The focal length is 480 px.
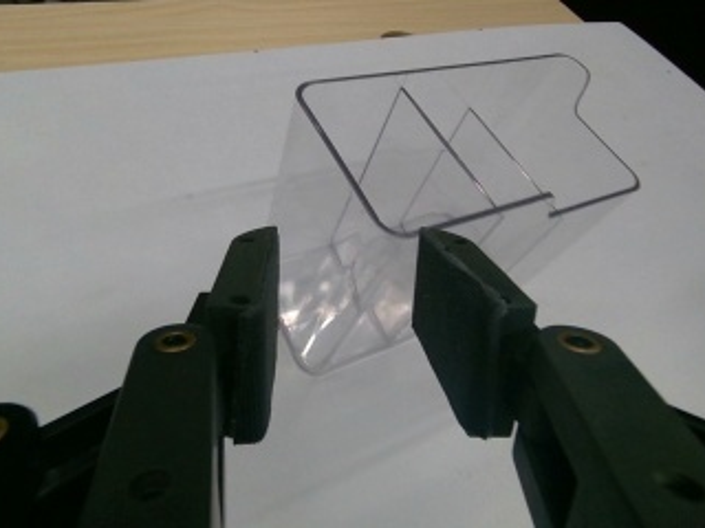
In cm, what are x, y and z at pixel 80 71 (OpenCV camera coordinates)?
(-15.4, -11.0, 25.7)

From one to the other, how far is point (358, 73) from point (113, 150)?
170mm

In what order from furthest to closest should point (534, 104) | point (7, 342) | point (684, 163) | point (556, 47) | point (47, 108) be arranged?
point (556, 47), point (684, 163), point (47, 108), point (534, 104), point (7, 342)

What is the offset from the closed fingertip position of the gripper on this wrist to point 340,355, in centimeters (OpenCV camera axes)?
(-0.6, 3.0, 8.0)

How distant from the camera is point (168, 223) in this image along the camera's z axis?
0.725 feet

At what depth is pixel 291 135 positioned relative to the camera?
5.93 inches

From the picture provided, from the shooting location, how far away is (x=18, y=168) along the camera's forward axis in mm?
213

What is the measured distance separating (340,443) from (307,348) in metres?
0.039

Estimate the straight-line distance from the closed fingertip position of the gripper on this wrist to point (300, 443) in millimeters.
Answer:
98

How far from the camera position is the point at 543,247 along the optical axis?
199 millimetres

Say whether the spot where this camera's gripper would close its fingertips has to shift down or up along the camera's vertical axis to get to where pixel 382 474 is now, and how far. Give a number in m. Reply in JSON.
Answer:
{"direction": "down", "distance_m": 0.076}

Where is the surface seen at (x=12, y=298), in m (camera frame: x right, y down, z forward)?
(-0.138, 0.014, 0.181)

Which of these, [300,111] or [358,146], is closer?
[300,111]

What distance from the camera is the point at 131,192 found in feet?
0.736

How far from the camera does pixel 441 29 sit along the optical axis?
0.422 m

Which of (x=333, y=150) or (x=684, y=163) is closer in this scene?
(x=333, y=150)

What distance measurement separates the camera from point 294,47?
320mm

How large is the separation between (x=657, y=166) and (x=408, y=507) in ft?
1.041

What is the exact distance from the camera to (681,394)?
10.01 inches

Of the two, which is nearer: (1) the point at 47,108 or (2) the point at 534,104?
(2) the point at 534,104

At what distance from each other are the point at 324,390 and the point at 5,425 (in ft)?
0.489

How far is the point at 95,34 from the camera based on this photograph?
303 millimetres

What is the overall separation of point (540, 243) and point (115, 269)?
176 millimetres

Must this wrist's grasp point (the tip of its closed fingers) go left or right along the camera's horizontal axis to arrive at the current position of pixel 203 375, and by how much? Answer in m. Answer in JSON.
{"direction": "left", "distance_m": 0.022}

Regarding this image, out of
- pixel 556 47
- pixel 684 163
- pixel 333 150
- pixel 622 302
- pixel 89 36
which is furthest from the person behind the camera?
pixel 556 47

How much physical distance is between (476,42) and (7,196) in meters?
0.348

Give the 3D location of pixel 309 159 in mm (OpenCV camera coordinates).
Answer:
(-13, -32, 145)
